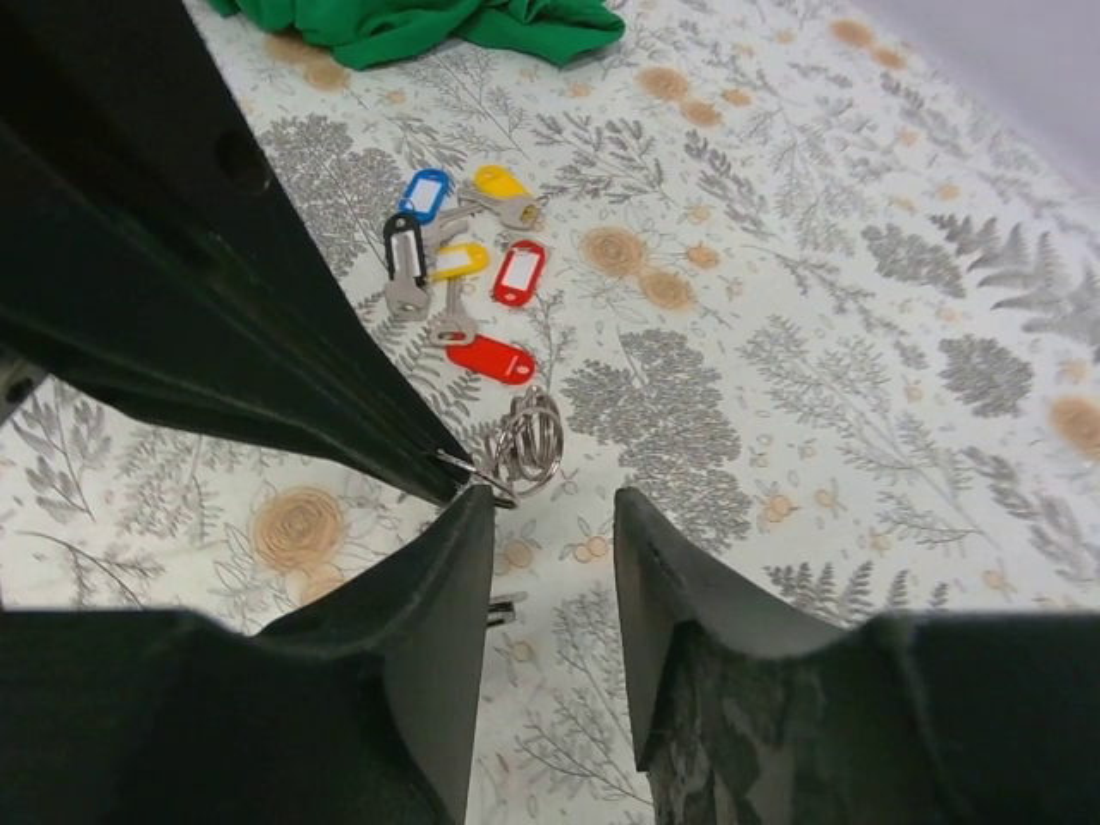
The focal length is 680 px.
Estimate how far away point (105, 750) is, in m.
0.030
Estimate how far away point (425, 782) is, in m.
0.077
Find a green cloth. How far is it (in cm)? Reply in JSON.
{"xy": [368, 33], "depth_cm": 45.4}
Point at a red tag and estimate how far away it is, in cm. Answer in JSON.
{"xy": [487, 356], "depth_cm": 35.2}
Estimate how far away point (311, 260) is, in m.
0.117
